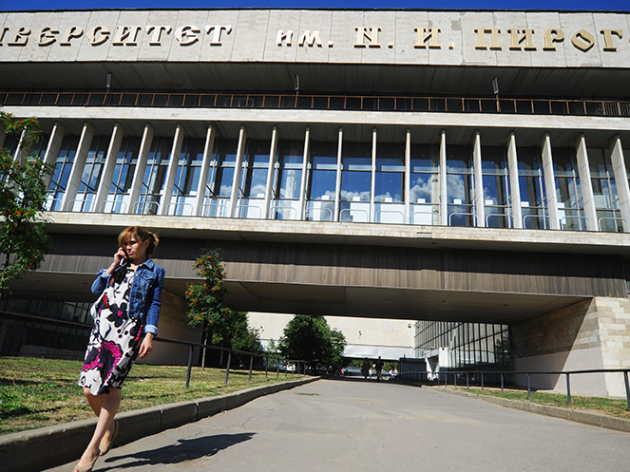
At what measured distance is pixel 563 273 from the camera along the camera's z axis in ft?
60.1

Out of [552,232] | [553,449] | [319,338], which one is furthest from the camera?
[319,338]

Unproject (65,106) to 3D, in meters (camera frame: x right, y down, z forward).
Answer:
(-12.57, -6.51, 21.64)

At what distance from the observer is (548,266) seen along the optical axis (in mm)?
18427

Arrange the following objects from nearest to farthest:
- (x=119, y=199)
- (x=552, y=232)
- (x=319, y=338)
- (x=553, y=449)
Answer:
(x=553, y=449) → (x=552, y=232) → (x=119, y=199) → (x=319, y=338)

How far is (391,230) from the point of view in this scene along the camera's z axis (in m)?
17.8

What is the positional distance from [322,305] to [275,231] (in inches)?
394

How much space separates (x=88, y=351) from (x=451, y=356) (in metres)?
39.3

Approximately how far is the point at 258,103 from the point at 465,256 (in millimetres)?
13868

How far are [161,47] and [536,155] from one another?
20452 millimetres

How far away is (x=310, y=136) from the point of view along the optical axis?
22310 millimetres

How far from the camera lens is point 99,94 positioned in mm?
24496

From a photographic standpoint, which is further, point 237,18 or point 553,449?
point 237,18

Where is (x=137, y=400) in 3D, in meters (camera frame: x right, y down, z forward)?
(-2.36, 2.18, 5.70)

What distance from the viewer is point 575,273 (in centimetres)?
1832

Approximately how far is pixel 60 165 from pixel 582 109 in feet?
92.4

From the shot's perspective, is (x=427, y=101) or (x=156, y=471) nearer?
(x=156, y=471)

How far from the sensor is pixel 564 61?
20955 mm

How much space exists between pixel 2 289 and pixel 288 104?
54.9 ft

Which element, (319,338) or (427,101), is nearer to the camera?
(427,101)

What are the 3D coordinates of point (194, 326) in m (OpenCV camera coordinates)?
(-5.21, 3.91, 18.56)

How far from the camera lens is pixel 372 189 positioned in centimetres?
2034

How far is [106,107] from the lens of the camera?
2148 cm
